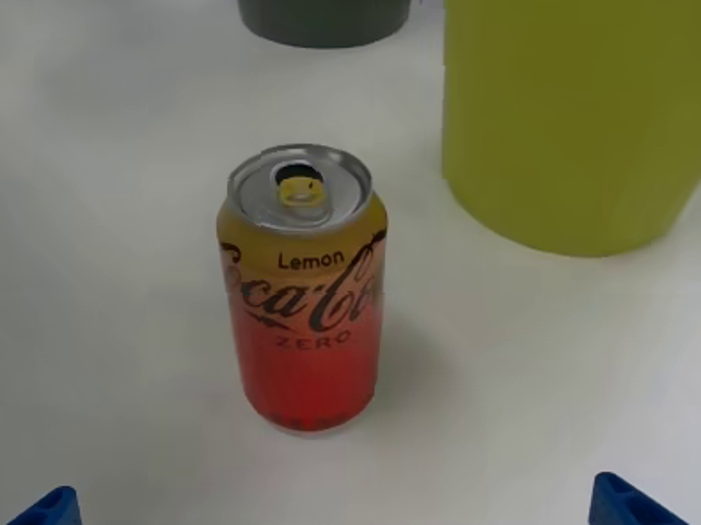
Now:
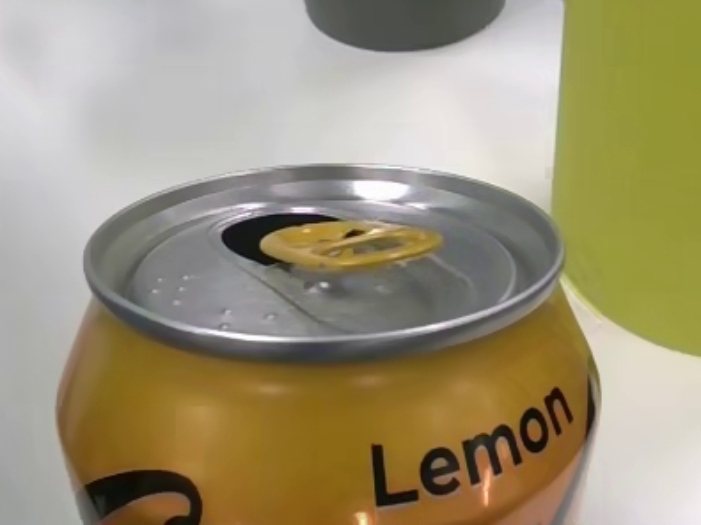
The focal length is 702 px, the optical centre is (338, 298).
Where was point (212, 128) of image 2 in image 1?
[160, 98]
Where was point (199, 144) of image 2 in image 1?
[149, 109]
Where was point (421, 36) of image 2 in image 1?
[341, 36]
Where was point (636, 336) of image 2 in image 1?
[511, 240]
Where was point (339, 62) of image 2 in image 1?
[271, 55]
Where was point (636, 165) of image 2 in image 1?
[501, 83]
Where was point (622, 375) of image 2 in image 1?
[500, 266]
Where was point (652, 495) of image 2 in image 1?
[522, 342]
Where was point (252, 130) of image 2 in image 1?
[196, 100]
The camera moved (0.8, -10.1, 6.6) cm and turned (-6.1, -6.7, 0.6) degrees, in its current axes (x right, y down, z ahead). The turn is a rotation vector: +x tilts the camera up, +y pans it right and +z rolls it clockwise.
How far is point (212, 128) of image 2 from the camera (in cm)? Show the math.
Same point in image 1: (160, 98)
Lens distortion: small
Corrected for the turn = (160, 98) rotated by (6.1, 6.7, -0.6) degrees = (238, 21)
Shift in y = 21 - 128 = -107 px
Pixels from centre = 21 - 298 = -277 px
Depth = (focal length * move down - pixels from centre * move ahead) / shift = (702 * (-10.1) - (-277) * 6.6) / (-107) = (-7090.2 - (-1828.2)) / (-107) = -5262 / (-107) = 49.2 cm
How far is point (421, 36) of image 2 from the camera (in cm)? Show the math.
Same point in image 1: (341, 36)
Lens distortion: small
Corrected for the turn = (341, 36) rotated by (6.1, 6.7, -0.6) degrees = (422, -56)
Shift in y = -56 - 36 = -92 px
Pixels from centre = -56 - 298 = -354 px
Depth = (focal length * move down - pixels from centre * move ahead) / shift = (702 * (-10.1) - (-354) * 6.6) / (-92) = (-7090.2 - (-2336.4)) / (-92) = -4753.8 / (-92) = 51.7 cm
